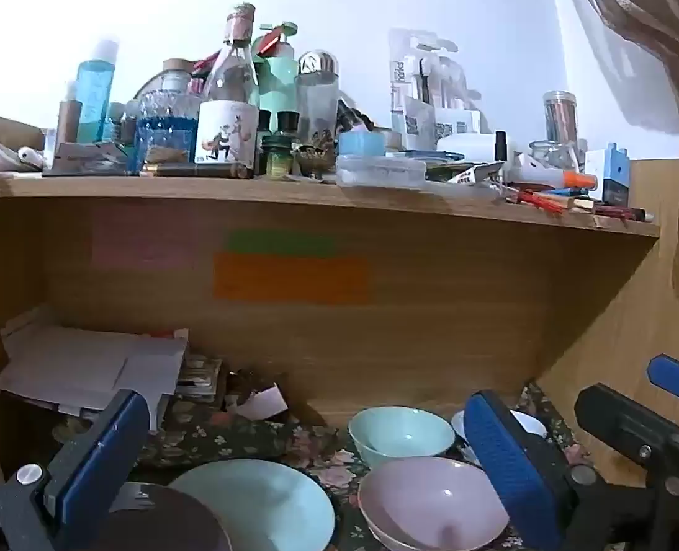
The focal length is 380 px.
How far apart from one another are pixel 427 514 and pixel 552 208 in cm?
32.8

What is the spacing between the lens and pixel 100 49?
0.28 meters

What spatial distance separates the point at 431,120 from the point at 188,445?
18.00 inches

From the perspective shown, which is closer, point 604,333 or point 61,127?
point 61,127

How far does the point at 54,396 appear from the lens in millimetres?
279

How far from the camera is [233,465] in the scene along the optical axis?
0.39m

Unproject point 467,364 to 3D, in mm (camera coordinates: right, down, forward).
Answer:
(196, 133, 547)

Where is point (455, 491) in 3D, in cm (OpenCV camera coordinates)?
(13.2, 23.5, 35.7)

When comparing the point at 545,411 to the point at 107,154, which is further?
the point at 545,411

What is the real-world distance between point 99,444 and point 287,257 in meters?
0.41

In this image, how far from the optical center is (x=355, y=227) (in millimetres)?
479

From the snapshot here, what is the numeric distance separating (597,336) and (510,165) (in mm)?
277

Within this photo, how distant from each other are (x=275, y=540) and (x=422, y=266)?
37.8 centimetres

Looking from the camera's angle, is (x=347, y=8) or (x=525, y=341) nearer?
(x=347, y=8)

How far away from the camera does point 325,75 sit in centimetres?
34.4

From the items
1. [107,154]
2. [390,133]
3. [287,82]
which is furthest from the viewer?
[390,133]

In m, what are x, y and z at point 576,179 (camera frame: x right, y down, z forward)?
(0.252, -0.101, 0.337)

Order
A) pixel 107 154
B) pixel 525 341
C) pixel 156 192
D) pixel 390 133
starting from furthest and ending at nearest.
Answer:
pixel 525 341 > pixel 390 133 > pixel 107 154 > pixel 156 192

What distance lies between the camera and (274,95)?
0.36 m

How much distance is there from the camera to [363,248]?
48.7 cm

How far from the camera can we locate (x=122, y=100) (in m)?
0.40

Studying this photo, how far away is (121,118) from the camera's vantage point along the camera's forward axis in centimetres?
35.4

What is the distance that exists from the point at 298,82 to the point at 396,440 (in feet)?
1.54
